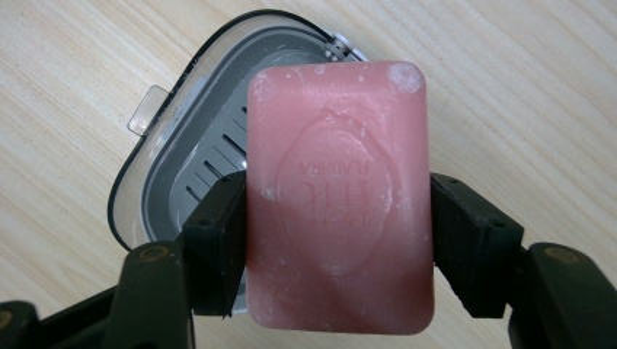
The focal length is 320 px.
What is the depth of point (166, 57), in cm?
17.6
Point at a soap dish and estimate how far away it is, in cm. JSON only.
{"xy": [186, 121], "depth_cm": 14.6}
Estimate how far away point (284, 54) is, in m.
0.15
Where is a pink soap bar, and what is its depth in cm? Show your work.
Location: (339, 256)
Endpoints: (340, 63), (340, 330)
Apparent size = 330 - 63 = 267 px
Real size ~ 7.1 cm
Distance from the camera = focal length * real size / apparent size = 320 * 7.1 / 267 = 8.5 cm
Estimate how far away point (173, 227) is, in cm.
15.9
